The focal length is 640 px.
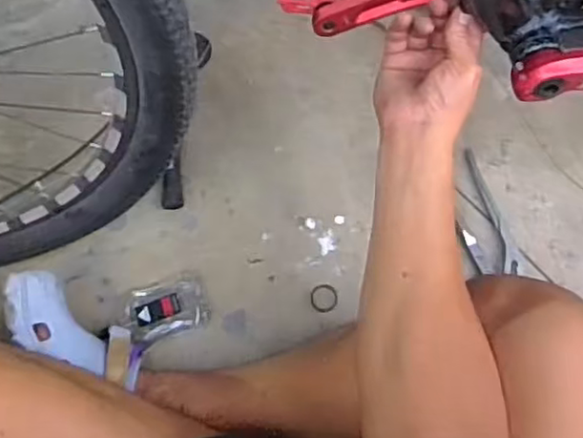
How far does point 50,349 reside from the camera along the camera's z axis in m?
0.674

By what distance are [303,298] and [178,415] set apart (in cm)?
20.7

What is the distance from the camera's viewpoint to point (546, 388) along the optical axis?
18.96 inches

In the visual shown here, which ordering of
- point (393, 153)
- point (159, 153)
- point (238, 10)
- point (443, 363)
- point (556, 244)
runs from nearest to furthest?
point (443, 363) → point (393, 153) → point (159, 153) → point (556, 244) → point (238, 10)

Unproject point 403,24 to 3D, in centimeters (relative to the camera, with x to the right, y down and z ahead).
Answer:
(9.6, -16.7, 52.9)

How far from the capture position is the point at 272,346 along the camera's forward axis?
77.5cm

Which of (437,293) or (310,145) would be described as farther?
(310,145)

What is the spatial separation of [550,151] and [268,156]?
15.17 inches

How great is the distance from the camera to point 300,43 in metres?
0.908

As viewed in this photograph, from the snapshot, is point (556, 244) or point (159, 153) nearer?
point (159, 153)

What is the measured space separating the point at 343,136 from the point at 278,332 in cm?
27.9

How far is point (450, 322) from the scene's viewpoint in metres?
0.476

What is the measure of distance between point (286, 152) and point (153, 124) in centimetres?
28.6

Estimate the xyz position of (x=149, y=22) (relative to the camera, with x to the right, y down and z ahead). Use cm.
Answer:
(-10.4, -14.6, 47.0)

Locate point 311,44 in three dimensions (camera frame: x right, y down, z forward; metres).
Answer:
(0.030, -0.253, 0.904)

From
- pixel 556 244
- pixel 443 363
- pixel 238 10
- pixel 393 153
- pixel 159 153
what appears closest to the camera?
pixel 443 363

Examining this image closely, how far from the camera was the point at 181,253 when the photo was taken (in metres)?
0.818

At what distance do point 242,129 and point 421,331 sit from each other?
1.628 ft

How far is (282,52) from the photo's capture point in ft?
2.997

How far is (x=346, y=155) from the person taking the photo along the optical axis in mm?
855

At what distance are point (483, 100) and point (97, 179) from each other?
0.502 meters

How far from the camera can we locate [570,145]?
2.797ft

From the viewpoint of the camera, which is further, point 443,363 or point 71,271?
point 71,271
